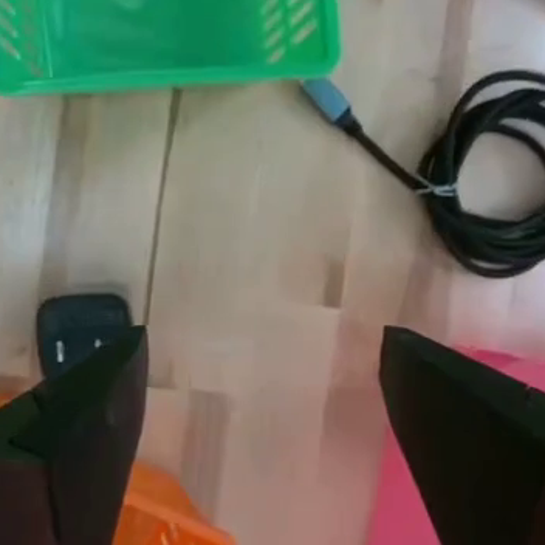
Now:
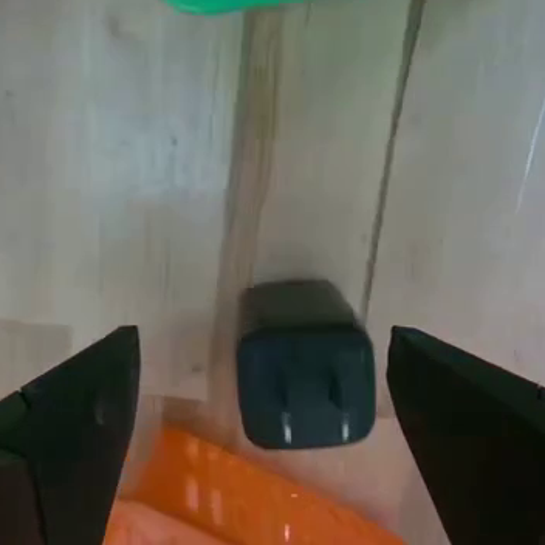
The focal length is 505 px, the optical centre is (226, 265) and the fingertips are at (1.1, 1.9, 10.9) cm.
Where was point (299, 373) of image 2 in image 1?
[78, 327]
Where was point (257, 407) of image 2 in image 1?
[47, 351]
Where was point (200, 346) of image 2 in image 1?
[24, 333]
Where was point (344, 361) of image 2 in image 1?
[108, 317]
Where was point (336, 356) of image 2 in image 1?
[104, 316]
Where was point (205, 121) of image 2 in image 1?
[33, 169]
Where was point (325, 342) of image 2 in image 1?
[95, 305]
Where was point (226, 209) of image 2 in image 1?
[46, 230]
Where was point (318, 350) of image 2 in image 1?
[90, 310]
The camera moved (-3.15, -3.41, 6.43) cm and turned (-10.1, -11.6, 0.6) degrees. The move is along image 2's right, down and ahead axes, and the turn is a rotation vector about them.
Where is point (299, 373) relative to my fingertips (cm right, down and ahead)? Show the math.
Same point in image 1: (78, 327)
Lens distortion: small
With the camera's turn undone = (78, 327) rotated by (10.1, 11.6, -0.6) degrees = (185, 238)
Parallax in y = 238 - 373 = -135 px
Pixels from centre = 238 - 265 = -27 px
Depth = (focal length * move down - pixels from centre * move ahead) / parallax = (505 * (-3.41) - (-27) * 6.43) / (-135) = (-1722.05 - (-173.61)) / (-135) = -1548.44 / (-135) = 11.5 cm
Right of the camera = (x - centre x) * depth / focal length = (299 - 226) * 11.5 / 505 = 1.7 cm
Down from the camera = (y - centre y) * depth / focal length = (373 - 265) * 11.5 / 505 = 2.5 cm
Offset = (right, down, depth) - fingertips = (1.7, 2.5, 11.5) - (1.1, 1.9, 10.9) = (0.6, 0.6, 0.6) cm
Would closing now pinch that exact spot? yes
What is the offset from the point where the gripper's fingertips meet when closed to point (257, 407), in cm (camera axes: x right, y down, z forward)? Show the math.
Same point in image 1: (47, 351)
Lens distortion: small
With the camera's turn undone = (47, 351) rotated by (10.1, 11.6, -0.6) degrees = (158, 260)
Parallax in y = 260 - 407 = -147 px
Pixels from centre = 260 - 265 = -5 px
Depth = (focal length * move down - pixels from centre * move ahead) / parallax = (505 * (-3.41) - (-5) * 6.43) / (-147) = (-1722.05 - (-32.15)) / (-147) = -1689.9 / (-147) = 11.5 cm
Right of the camera = (x - centre x) * depth / focal length = (257 - 226) * 11.5 / 505 = 0.7 cm
Down from the camera = (y - centre y) * depth / focal length = (407 - 265) * 11.5 / 505 = 3.2 cm
Offset = (right, down, depth) - fingertips = (0.7, 3.2, 11.5) - (1.1, 1.9, 10.9) = (-0.4, 1.3, 0.6) cm
Would closing now pinch that exact spot? maybe
